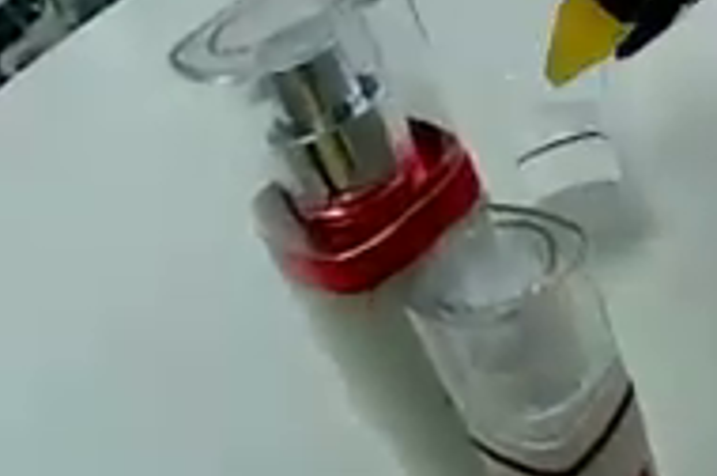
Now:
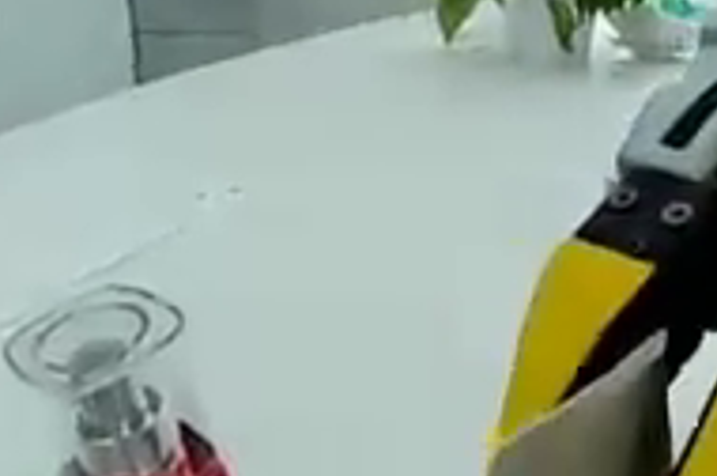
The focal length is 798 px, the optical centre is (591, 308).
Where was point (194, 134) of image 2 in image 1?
out of view
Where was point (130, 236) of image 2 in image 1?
hidden
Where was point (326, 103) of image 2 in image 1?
out of view
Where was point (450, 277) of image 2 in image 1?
out of view
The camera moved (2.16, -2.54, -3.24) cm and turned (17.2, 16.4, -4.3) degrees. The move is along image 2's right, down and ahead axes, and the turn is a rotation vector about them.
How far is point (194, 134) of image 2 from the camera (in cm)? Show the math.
In image 1: out of view, so can't triangulate
Estimated depth ≈ 87.3 cm
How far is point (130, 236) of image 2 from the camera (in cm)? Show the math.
In image 1: hidden, so can't triangulate
Estimated depth ≈ 60.1 cm
